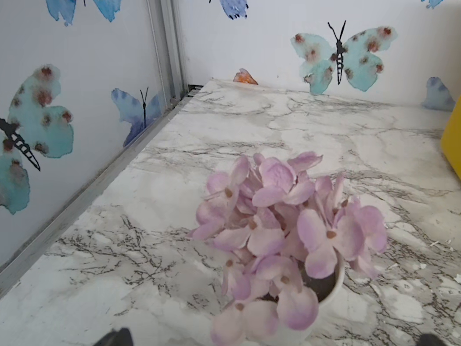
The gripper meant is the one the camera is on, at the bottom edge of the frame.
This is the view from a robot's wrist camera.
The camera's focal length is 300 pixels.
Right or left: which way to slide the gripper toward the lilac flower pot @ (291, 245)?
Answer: I'm going with right.
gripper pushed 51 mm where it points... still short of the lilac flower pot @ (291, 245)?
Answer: No.
